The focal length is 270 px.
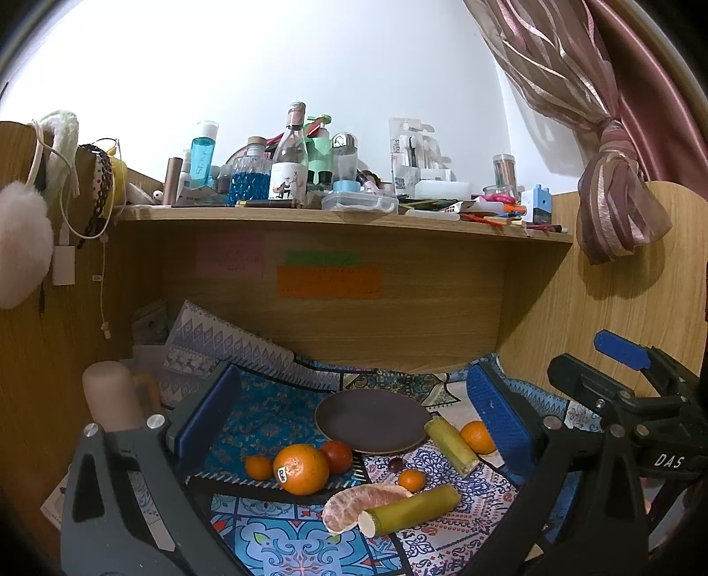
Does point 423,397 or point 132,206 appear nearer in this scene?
point 132,206

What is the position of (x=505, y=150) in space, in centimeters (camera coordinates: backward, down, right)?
(-57.7, -36.0, 40.3)

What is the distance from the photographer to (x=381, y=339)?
57.3cm

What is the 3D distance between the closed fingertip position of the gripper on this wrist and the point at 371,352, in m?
0.458

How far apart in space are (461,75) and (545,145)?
0.974 feet

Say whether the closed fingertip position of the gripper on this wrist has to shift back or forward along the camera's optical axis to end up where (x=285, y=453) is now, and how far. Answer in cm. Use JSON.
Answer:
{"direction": "forward", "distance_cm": 14.3}

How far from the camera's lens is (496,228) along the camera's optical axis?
346 millimetres

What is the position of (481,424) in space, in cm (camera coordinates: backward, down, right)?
(-33.9, 20.8, 19.3)

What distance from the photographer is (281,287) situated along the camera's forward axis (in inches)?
20.74

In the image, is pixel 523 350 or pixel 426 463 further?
pixel 523 350

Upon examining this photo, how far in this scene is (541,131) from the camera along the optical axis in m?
0.451

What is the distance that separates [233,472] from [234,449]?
0.055 meters

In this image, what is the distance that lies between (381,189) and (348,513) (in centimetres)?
49.9

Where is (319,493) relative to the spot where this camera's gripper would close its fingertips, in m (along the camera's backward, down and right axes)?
(-0.132, 0.221, -0.042)

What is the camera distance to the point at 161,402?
32.0 centimetres

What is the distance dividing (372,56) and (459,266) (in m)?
0.562

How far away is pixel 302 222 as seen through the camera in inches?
12.13

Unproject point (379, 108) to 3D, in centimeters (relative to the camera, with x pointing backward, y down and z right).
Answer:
(-51.8, -40.1, 5.9)

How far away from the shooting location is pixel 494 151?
57.2cm

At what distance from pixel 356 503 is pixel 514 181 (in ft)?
2.121

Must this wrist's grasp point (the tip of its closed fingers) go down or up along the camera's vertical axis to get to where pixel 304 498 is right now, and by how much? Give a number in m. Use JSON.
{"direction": "down", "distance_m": 0.221}

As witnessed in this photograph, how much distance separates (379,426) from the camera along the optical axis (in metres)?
0.420

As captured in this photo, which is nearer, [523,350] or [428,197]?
[428,197]

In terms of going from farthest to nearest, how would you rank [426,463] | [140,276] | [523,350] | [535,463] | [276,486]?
[523,350]
[140,276]
[426,463]
[276,486]
[535,463]

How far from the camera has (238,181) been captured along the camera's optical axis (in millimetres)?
327

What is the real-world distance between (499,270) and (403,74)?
54.1 centimetres

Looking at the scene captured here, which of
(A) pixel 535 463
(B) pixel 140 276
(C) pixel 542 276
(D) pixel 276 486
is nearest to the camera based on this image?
(A) pixel 535 463
